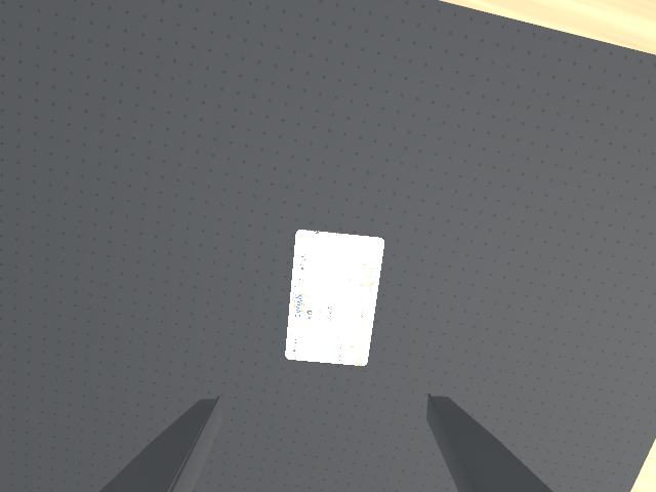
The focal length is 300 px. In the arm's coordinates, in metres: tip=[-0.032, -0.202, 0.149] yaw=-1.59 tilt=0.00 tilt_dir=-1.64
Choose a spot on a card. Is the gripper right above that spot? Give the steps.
Card: pixel (333, 296)
Going straight down, the gripper lands at: (323, 296)
Gap right in the picture ≈ 0.006 m
Gap up in the picture ≈ 0.000 m
Picture right, in the arm's axes = (cos(yaw), sin(yaw)) = (cos(-1.59), sin(-1.59)) = (-0.019, -1.000)
Picture up, in the arm's axes = (-sin(yaw), cos(yaw)) = (1.000, -0.019)
Move = gap right × picture right + gap up × picture up = 0.006 × (-0.019, -1.000) + 0.000 × (1.000, -0.019) = (0.000, -0.006) m
Target = tip + move = (-0.032, -0.202) + (0.000, -0.006) = (-0.032, -0.208) m
Distance to move = √(0.000² + (-0.006)²) = 0.006 m
Lined up (within 0.02 m)? 0.006 < 0.02, so yes
